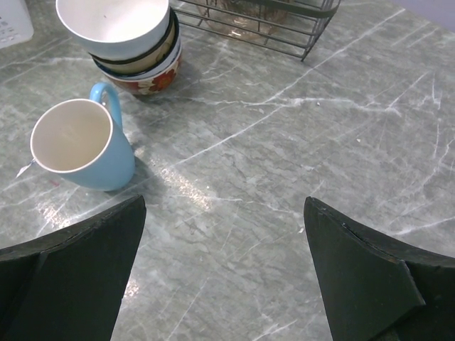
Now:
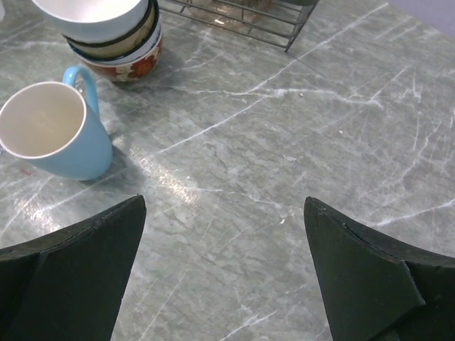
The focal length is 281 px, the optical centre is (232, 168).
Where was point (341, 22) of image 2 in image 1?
[357, 30]
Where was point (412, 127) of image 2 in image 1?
[432, 134]
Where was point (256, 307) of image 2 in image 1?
[276, 316]
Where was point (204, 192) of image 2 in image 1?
[223, 201]
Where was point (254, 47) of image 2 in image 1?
[271, 57]
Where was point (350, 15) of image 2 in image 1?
[366, 23]
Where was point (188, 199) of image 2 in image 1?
[207, 209]
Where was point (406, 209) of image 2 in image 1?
[427, 218]
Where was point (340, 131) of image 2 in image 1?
[358, 140]
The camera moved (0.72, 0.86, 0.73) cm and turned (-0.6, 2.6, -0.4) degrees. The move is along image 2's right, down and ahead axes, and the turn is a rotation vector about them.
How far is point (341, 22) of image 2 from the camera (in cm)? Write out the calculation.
Match in image 1: (357, 30)
Lens distortion: small
Corrected for the turn = (357, 30) rotated by (0.6, -2.6, 0.4) degrees = (344, 30)
Parallax in y = 30 − 22 = 8 px, too small to triangulate
Depth by eye ≈ 45.7 cm
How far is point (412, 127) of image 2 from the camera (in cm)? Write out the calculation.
Match in image 1: (432, 134)
Lens distortion: small
Corrected for the turn = (432, 134) rotated by (0.6, -2.6, 0.4) degrees = (414, 133)
Parallax in y = 133 − 127 = 6 px, too small to triangulate
Depth by eye ≈ 39.5 cm
